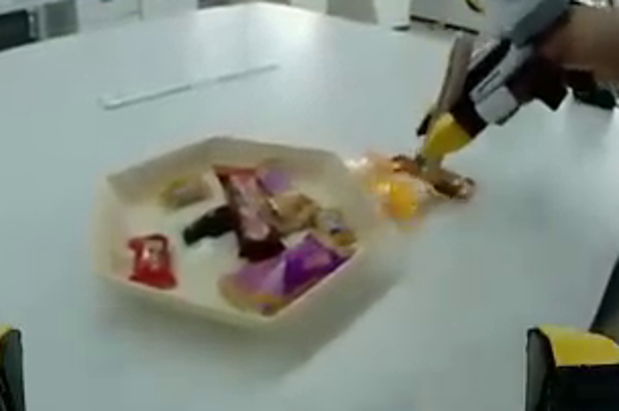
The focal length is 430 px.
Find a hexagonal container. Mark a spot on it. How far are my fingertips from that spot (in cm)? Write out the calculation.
Where the fingertips would meet: at (262, 317), depth ~ 12.4 cm
Hexagonal container: at (129, 210), depth ~ 33.5 cm
Ahead = object depth - fingertip depth = 33.5 - 12.4 = 21.1 cm
Right of the fingertips ~ -11.3 cm
Down from the fingertips ~ -0.2 cm
Distance = sqrt(ahead**2 + right**2 + down**2) = sqrt(21.1**2 + (-11.3)**2 + (-0.2)**2) = 23.9 cm
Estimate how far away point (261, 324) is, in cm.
22.2
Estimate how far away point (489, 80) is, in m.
0.31
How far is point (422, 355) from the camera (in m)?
0.22
